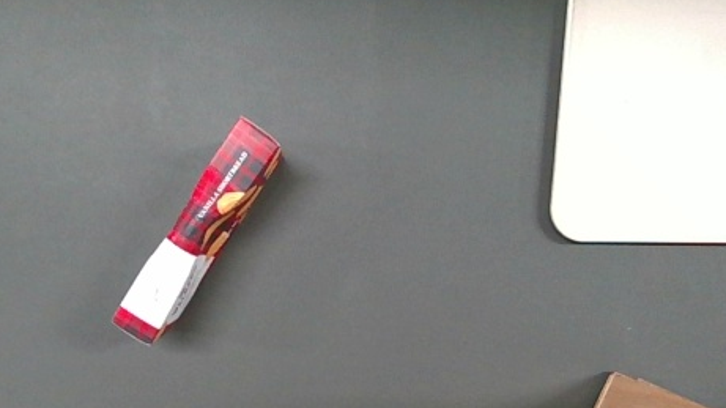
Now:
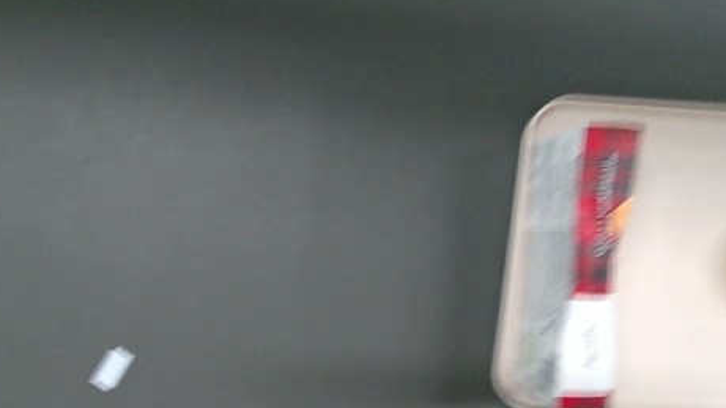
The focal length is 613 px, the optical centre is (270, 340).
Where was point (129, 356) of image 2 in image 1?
hidden
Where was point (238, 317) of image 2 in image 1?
[318, 175]
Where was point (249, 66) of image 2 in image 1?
out of view
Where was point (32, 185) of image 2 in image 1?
[130, 64]
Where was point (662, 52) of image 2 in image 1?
out of view
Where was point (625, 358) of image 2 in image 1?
[667, 194]
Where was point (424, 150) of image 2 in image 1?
[479, 12]
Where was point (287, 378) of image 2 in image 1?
[363, 229]
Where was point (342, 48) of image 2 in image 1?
out of view
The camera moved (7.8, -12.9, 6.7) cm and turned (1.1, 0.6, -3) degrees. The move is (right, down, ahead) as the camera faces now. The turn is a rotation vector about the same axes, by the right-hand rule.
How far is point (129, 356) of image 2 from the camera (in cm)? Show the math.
In image 1: hidden, so can't triangulate
Estimated depth: about 55.1 cm
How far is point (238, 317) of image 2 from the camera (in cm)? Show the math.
In image 1: (318, 175)
Lens distortion: small
Without the rotation = (318, 175) rotated by (-1.1, -0.6, 3) degrees = (320, 190)
Shift in y = 190 - 317 = -127 px
Pixels from centre = 190 - 340 = -150 px
Depth = (focal length * move down - pixels from centre * move ahead) / shift = (613 * (-12.9) - (-150) * 6.7) / (-127) = (-7907.7 - (-1005)) / (-127) = -6902.7 / (-127) = 54.4 cm
